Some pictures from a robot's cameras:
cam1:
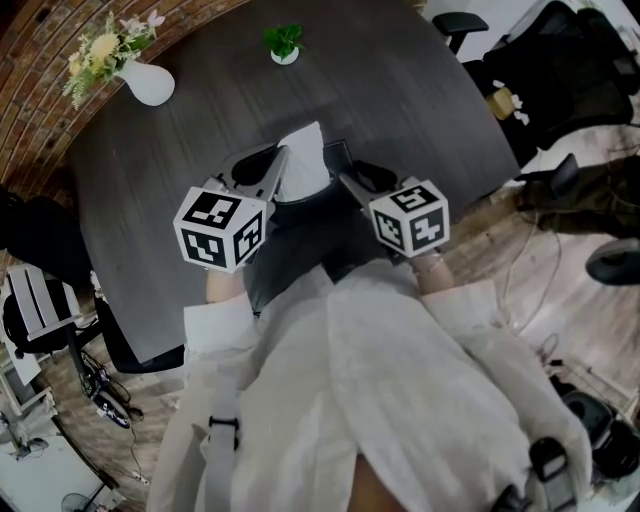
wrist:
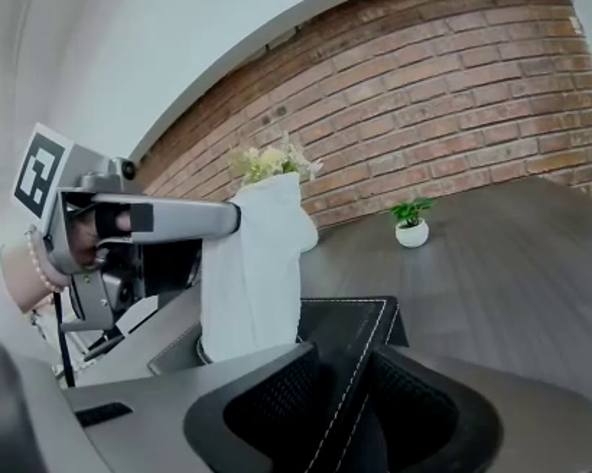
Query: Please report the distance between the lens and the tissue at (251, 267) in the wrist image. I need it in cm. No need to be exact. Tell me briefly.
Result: About 16 centimeters from the camera.
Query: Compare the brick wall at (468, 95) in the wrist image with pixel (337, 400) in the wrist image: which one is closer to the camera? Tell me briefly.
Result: Pixel (337, 400) in the wrist image is the nearer one.
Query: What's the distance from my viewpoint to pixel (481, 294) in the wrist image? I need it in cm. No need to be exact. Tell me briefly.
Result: 19 centimeters, roughly.
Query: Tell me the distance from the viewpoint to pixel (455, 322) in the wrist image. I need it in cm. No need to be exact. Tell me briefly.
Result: Maybe 18 centimeters.
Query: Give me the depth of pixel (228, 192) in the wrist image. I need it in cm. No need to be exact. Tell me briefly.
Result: About 95 centimeters from the camera.
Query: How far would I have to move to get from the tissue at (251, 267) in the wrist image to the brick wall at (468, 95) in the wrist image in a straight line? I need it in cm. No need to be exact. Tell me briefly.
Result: It comes to 71 centimeters.
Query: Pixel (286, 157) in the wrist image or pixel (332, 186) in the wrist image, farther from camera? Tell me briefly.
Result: Looks like pixel (332, 186) in the wrist image.
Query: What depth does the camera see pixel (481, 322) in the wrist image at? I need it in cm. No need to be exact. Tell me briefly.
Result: I'd say 16 centimeters.
